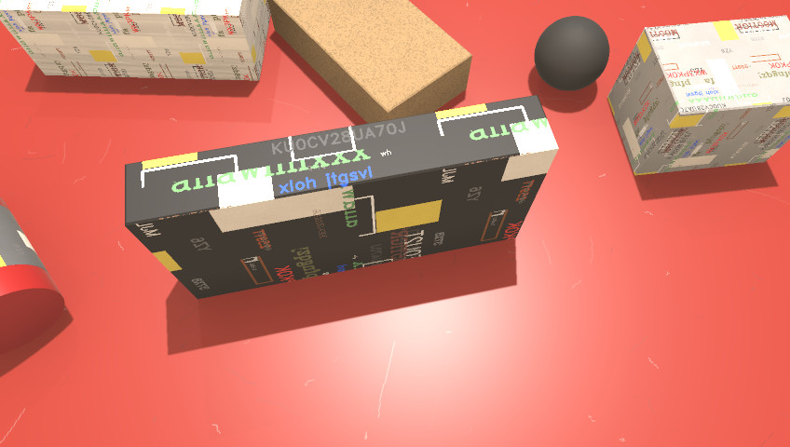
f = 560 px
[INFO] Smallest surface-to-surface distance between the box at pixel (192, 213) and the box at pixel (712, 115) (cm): 7.9
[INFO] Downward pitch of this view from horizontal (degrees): 64
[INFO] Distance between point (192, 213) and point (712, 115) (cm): 24.5
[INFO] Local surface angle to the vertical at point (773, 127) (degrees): 0
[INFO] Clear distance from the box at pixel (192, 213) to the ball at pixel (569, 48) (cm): 7.4
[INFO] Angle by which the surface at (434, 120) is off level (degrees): 0
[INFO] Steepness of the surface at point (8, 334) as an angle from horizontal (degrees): 90
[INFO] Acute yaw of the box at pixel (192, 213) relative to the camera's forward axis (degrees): 78
